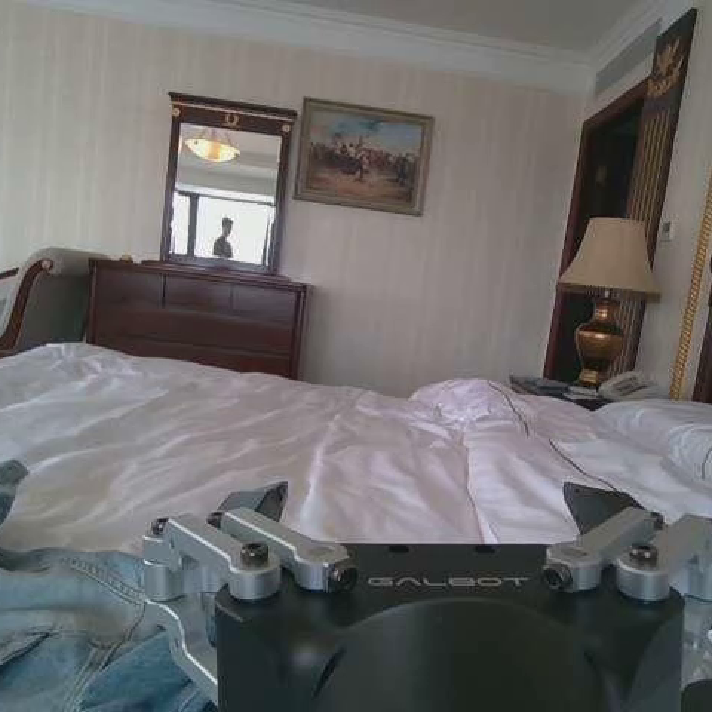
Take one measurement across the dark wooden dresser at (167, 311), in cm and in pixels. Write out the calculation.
True size ~ 113.6 cm
Opposite edges: (90, 302), (302, 329)
Apparent size = sqrt((302 - 90)**2 + (329 - 302)**2) = 214 px
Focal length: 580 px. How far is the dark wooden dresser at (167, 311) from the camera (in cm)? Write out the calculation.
Depth = focal length * true size / apparent size = 580 * 113.6 / 214 = 307.9 cm
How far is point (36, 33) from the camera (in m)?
3.315
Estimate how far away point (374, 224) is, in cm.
361.8
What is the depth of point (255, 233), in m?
3.537
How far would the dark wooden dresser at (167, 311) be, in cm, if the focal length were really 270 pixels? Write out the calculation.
Depth = focal length * true size / apparent size = 270 * 113.6 / 214 = 143.3 cm
